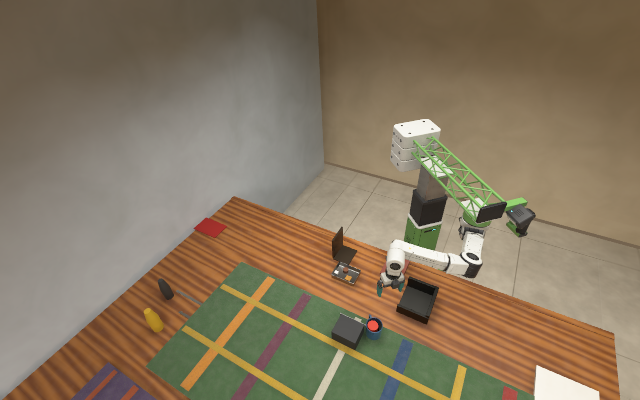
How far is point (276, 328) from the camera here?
1.892 meters

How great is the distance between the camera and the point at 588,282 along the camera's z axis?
9.562 ft

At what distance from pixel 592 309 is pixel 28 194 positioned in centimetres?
387.9

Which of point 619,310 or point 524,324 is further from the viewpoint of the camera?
point 619,310

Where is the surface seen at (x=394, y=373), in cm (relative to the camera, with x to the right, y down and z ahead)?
(37.2, 86.6, 167.0)

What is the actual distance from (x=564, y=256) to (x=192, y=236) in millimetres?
3321

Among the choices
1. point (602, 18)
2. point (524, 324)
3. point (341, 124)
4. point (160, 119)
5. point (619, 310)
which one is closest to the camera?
point (524, 324)

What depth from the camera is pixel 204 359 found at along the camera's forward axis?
5.811ft

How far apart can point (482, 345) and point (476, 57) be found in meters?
2.387

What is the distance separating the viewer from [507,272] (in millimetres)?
3035

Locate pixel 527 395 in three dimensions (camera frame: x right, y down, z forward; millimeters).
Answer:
(975, 919, 1573)

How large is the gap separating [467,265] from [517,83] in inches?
87.70

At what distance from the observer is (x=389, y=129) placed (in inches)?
148.94

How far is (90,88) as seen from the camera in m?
1.686

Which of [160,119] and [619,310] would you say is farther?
[619,310]

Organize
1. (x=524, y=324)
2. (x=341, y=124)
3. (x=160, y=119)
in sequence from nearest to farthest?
(x=524, y=324)
(x=160, y=119)
(x=341, y=124)

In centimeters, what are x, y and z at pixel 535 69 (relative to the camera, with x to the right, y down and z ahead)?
(178.8, -108.3, 277.7)

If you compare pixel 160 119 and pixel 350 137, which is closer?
pixel 160 119

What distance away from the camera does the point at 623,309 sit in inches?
106.59

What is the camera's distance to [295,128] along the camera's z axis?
3.511 metres

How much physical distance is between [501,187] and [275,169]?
237.7 cm

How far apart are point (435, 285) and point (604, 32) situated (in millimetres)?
2245

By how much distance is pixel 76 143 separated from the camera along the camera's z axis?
1.702m
